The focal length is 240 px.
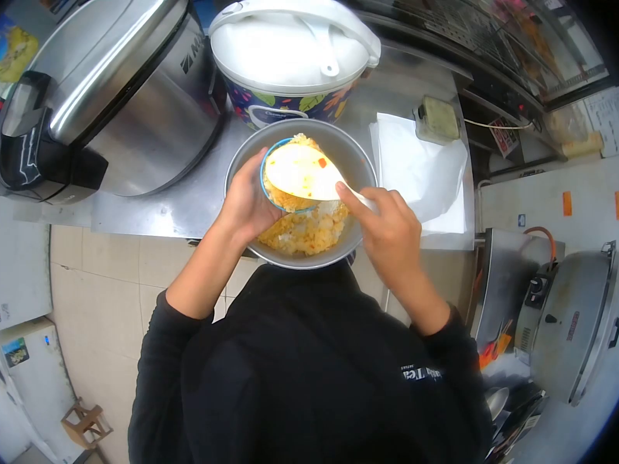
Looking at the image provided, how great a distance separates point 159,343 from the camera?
23.3 centimetres

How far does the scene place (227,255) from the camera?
275 millimetres

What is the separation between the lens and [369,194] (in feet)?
0.883

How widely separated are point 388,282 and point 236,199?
20.1 cm

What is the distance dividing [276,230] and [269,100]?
23.9 cm

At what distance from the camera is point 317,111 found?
35.4cm

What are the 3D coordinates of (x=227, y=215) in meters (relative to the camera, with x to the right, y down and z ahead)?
(-0.094, -0.019, 0.262)

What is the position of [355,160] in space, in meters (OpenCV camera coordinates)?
(0.077, -0.116, 0.373)

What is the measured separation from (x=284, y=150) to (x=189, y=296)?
0.215 metres

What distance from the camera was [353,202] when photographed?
0.256 m

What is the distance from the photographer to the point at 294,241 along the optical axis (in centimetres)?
46.4

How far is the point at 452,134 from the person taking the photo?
46.1cm

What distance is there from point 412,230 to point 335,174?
0.108 metres

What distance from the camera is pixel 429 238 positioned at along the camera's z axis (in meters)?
0.527

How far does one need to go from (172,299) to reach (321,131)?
1.115ft

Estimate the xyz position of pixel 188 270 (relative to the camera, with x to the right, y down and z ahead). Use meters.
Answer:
(-0.151, 0.049, 0.269)

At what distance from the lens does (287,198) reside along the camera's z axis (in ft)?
0.886

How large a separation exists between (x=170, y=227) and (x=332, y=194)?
0.364m
